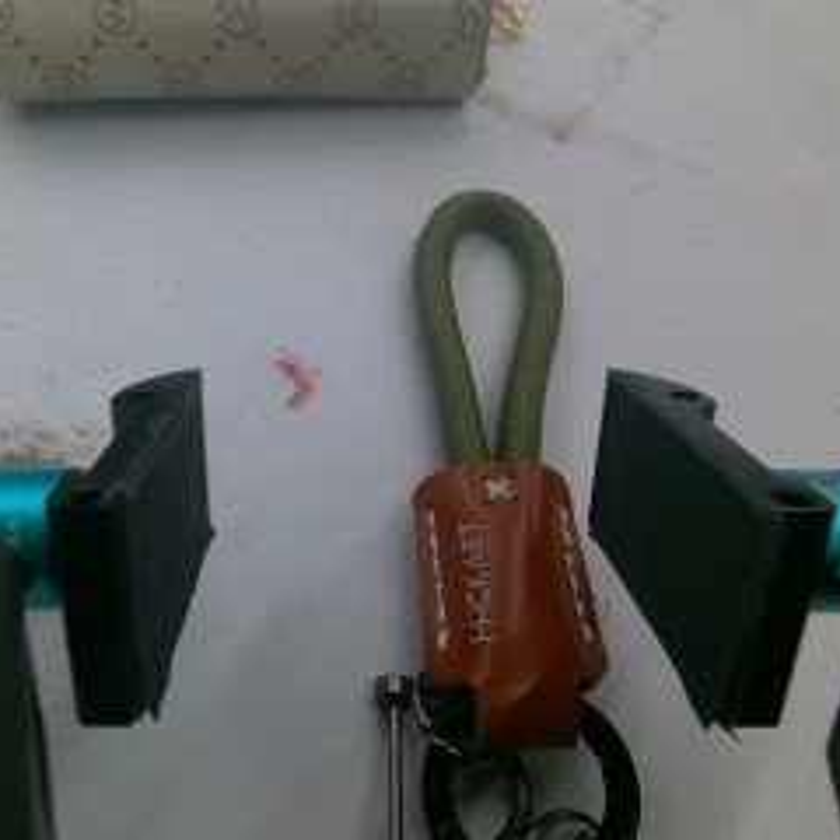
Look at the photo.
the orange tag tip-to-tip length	1.6 inches
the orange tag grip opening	0.9 inches
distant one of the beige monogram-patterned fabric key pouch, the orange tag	the beige monogram-patterned fabric key pouch
